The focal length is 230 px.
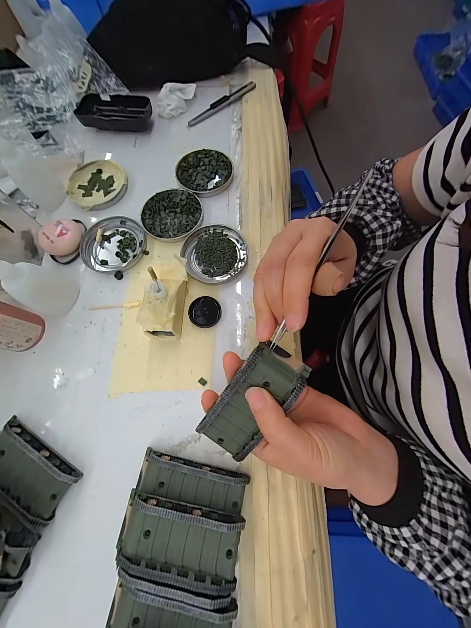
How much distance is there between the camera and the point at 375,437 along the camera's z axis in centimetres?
19.2

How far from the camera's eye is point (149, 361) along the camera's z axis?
0.248 meters

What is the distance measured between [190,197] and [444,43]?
8.046 feet

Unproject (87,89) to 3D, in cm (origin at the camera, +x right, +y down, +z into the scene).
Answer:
(-24.2, -36.6, 37.7)

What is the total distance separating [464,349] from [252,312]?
18.0cm

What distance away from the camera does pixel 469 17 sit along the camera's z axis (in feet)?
5.066

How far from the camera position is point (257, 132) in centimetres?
34.1

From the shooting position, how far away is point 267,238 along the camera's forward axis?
0.288m

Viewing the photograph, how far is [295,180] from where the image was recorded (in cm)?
114.7

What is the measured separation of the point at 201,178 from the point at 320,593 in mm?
448

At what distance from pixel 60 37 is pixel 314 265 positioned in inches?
21.38

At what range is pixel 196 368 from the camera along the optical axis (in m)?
0.245

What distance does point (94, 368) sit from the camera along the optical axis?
248mm

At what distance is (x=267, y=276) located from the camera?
15.9 centimetres

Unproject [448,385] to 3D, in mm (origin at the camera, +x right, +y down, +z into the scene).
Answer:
(169, 57, 184)

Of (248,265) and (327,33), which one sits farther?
(327,33)

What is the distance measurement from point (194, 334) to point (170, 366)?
0.042m

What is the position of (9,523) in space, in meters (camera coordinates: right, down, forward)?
(-0.184, 0.170, 0.188)

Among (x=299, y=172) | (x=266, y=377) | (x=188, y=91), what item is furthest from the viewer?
(x=299, y=172)

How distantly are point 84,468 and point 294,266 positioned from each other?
0.264 m

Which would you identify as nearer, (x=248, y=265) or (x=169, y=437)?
(x=169, y=437)

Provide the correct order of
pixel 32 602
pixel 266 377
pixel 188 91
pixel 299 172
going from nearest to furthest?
pixel 266 377
pixel 32 602
pixel 188 91
pixel 299 172

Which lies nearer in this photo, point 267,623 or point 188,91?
point 267,623
